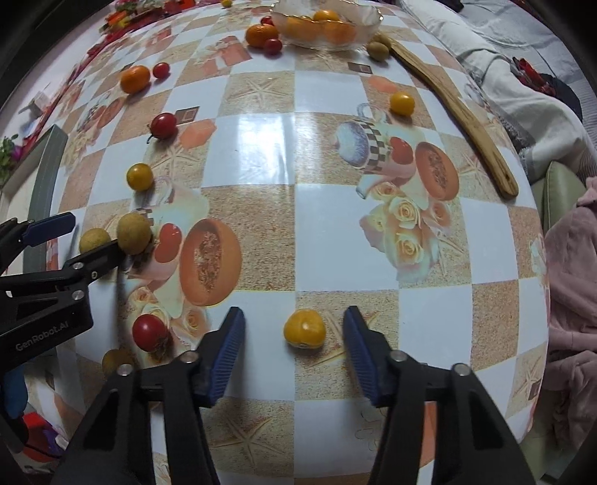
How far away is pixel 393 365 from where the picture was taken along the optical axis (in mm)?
72

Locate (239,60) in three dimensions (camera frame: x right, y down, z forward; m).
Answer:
(-0.056, -0.203, 0.172)

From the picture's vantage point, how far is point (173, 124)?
143mm

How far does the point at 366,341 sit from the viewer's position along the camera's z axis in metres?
0.089

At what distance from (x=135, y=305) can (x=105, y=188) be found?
11.0cm

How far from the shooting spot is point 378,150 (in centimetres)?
14.5

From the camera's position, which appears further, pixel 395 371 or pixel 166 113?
pixel 166 113

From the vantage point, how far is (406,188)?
13.9 centimetres

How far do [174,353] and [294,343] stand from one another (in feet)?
0.257

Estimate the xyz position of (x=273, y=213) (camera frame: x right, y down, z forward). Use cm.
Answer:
(-1.2, -2.5, 13.7)

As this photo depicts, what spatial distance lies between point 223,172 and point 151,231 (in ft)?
0.211

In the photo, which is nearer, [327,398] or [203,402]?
[203,402]

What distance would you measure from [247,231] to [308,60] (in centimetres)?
18.9

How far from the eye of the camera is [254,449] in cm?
10.7

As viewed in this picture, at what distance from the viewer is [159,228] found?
0.136 meters

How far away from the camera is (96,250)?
0.102 metres

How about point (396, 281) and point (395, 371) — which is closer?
point (395, 371)
